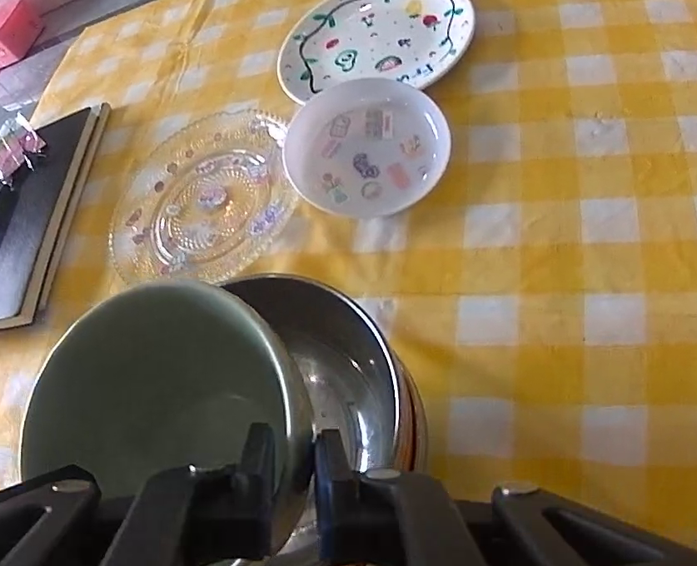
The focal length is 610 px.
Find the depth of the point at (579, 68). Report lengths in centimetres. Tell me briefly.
Seen from the camera, the point at (579, 68) lies at a depth of 35.3 centimetres.
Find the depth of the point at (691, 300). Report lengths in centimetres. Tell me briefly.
Seen from the camera, the point at (691, 300) lies at a depth of 26.5 centimetres.
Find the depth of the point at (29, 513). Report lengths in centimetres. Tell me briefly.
Seen from the camera, the point at (29, 513) lies at a depth of 7.6 centimetres.
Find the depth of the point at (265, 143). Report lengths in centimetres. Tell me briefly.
Seen from the camera, the point at (265, 143) lies at a depth of 40.9 centimetres.
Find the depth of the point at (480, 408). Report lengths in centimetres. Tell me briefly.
Seen from the camera, the point at (480, 408) lies at a depth of 27.9 centimetres.
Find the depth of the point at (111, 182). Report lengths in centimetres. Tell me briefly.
Seen from the camera, the point at (111, 182) lies at a depth of 46.1 centimetres.
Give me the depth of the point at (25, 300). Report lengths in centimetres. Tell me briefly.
The distance from the camera to the point at (25, 300) is 39.8 centimetres.
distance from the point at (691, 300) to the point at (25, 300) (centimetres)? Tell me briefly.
Going straight from the point at (691, 300) to the point at (25, 300) covers 41.1 centimetres.
